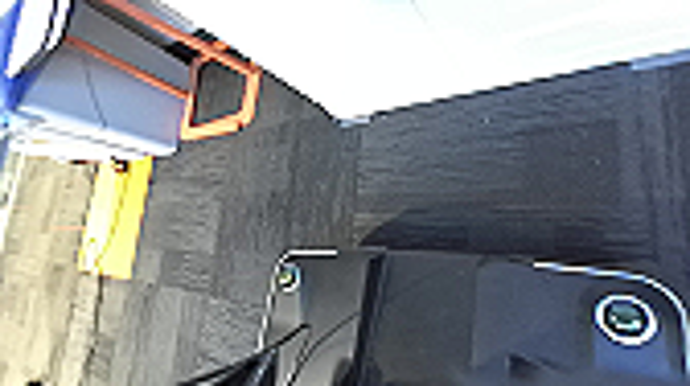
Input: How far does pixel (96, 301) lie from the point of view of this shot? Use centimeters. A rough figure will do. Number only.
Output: 182
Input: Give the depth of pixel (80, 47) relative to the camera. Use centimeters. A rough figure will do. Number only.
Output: 129
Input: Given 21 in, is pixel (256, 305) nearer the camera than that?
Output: No.
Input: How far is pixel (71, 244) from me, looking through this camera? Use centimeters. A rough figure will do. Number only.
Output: 216
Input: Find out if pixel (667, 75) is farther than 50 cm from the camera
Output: Yes.
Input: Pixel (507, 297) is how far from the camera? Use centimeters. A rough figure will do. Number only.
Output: 51
